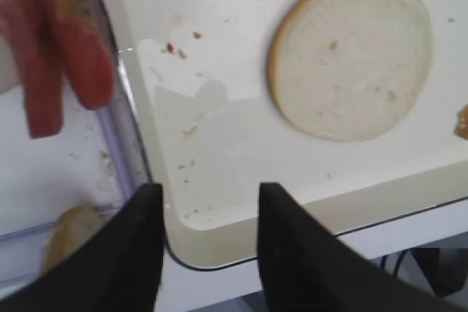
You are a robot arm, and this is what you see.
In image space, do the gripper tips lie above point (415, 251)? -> Yes.
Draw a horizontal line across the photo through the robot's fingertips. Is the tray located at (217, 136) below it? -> No.
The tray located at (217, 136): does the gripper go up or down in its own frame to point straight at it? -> Shift down.
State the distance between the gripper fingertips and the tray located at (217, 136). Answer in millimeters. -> About 126 mm from the tray located at (217, 136).
